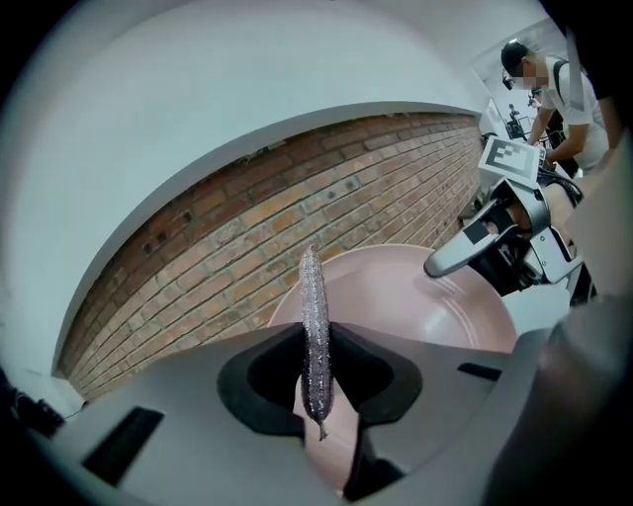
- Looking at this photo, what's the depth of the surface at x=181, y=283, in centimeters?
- It's about 39.5 cm away.
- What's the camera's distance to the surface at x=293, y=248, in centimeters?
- The camera is 48.3 cm from the surface at x=293, y=248.
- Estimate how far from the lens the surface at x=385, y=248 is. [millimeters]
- Somewhere near 176 mm.
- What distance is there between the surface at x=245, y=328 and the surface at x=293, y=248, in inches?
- Somewhere around 12.8 in.
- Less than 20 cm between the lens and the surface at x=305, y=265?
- Yes
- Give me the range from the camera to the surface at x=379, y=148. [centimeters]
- The surface at x=379, y=148 sits about 55.9 cm away.
